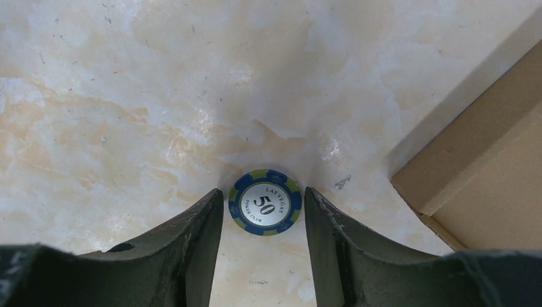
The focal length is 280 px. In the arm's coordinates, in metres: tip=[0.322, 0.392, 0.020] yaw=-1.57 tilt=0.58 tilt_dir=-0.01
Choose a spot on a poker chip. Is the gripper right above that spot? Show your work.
Poker chip: at (264, 201)
Spot straight below the gripper: (263, 193)
Gap right in the picture: about 0.000 m
Gap up in the picture: about -0.003 m
Picture right, in the arm's axes = (cos(yaw), sin(yaw)) = (cos(-1.57), sin(-1.57)) = (0.001, -1.000)
Picture up, in the arm's axes = (-sin(yaw), cos(yaw)) = (1.000, 0.001)
Move = gap right * picture right + gap up * picture up = 0.000 * (0.001, -1.000) + (-0.003) * (1.000, 0.001) = (-0.003, 0.000) m
Goal = tip + move = (0.322, 0.392) + (-0.003, 0.000) = (0.319, 0.392) m
Distance to move = sqrt((-0.003)^2 + 0.000^2) = 0.003 m
Lined up (within 0.02 m)? 0.003 < 0.02, so yes
